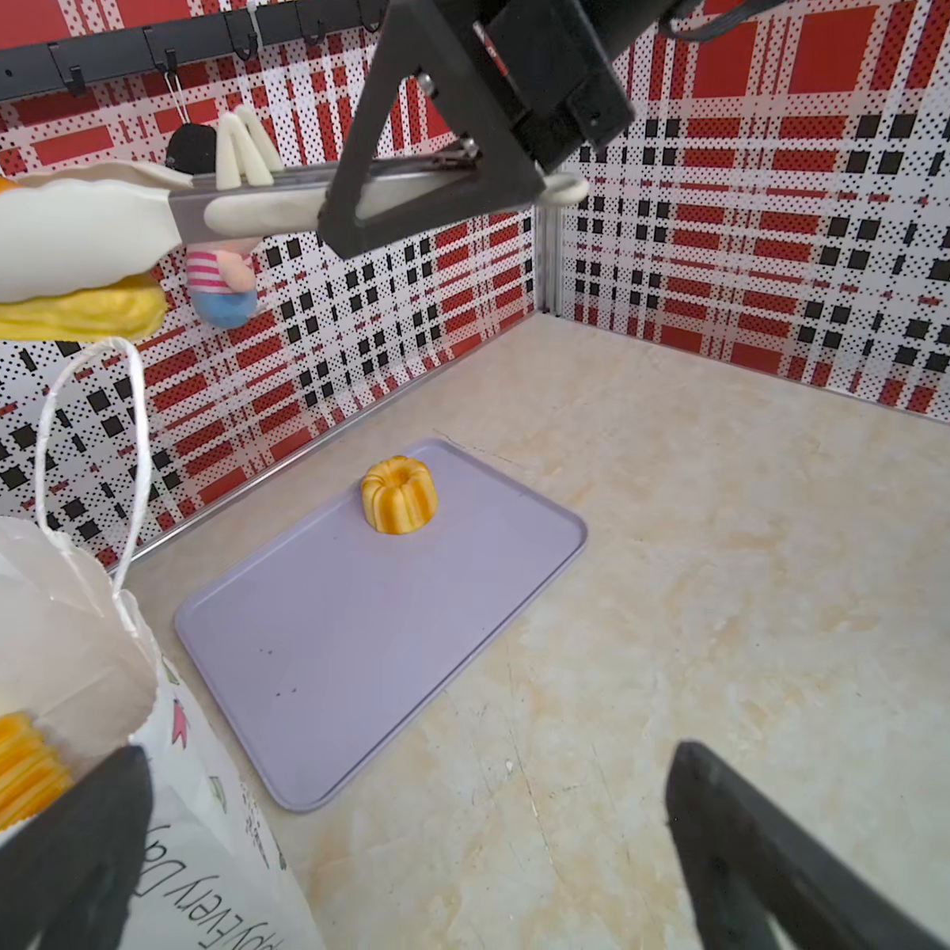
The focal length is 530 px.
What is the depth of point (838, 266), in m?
0.662
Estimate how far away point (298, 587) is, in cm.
56.8
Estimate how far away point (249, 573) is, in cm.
59.6
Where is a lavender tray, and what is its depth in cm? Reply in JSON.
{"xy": [336, 631], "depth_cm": 51.8}
